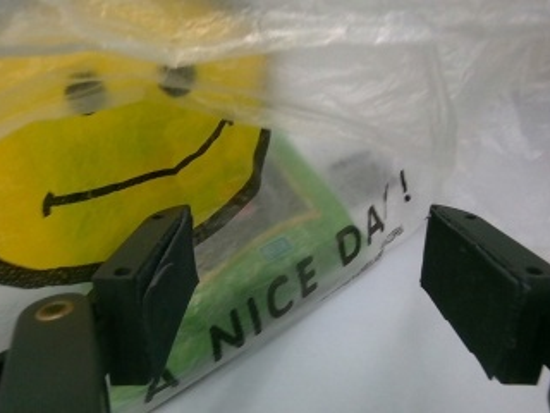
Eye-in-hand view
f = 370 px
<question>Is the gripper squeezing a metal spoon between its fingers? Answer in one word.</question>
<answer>No</answer>
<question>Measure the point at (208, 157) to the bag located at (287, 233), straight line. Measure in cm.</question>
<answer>about 4.7 centimetres</answer>
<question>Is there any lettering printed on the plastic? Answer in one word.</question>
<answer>Yes</answer>
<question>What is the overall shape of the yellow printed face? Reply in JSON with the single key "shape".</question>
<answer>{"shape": "round"}</answer>
